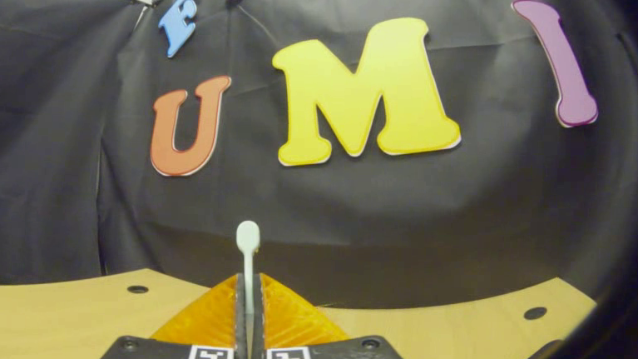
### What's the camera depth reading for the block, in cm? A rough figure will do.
Not in view.

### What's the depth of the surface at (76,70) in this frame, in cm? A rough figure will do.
75 centimetres.

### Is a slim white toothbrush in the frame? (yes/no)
Yes.

